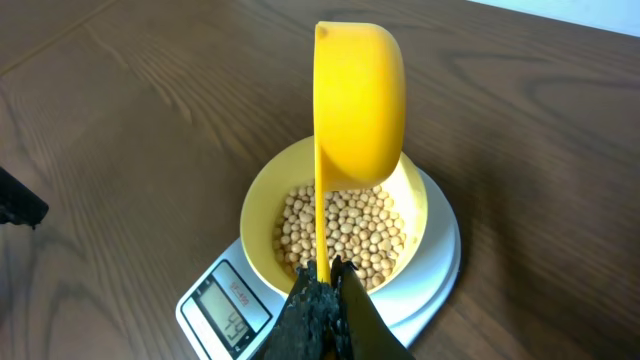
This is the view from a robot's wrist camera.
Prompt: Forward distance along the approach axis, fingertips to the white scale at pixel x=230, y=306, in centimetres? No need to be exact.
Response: 11cm

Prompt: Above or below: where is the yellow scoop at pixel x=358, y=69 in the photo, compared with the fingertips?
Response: Above

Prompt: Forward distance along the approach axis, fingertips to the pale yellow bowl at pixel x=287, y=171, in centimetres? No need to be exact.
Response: 15cm

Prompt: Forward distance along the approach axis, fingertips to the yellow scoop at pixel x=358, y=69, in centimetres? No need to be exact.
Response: 4cm

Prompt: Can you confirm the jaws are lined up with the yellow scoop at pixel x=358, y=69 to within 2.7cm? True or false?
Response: False

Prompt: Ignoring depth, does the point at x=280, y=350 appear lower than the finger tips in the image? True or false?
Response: True

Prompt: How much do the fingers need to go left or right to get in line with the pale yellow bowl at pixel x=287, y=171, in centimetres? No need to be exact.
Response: 2cm to the left

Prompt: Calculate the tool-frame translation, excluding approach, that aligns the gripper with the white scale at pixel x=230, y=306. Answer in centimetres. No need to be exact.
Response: 7cm to the left, 12cm down

